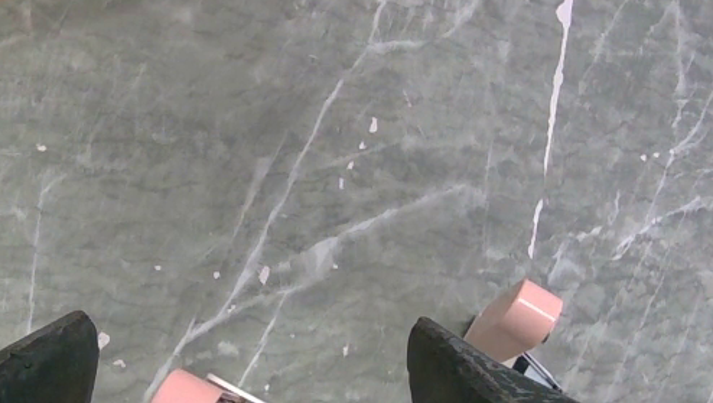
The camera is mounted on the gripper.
Say the depth of the spot at pixel x=592, y=302. Answer in metres. Answer in a sentence. Answer: I'd say 0.338 meters.
need distance the spot at pixel x=365, y=364 to the spot at pixel x=689, y=184
Answer in metres. Tell me briefly. Answer: roughly 0.234 meters
The spot at pixel x=689, y=184 — depth? Answer in metres. Tell me briefly. Answer: About 0.385 meters.
How far away from the viewer does the spot at pixel x=655, y=117 sit? Answer in metres. Answer in a sentence. Answer: It's about 0.375 meters away.
How far apart, point to point, are the spot at pixel x=550, y=104 and the spot at pixel x=681, y=104? Answer in metres. Tell me briefly. Answer: 0.103 meters or so.
How far does the spot at pixel x=550, y=104 lie from the point of view of this shot? Answer in metres. Tell me briefly. Answer: Roughly 0.334 meters from the viewpoint.
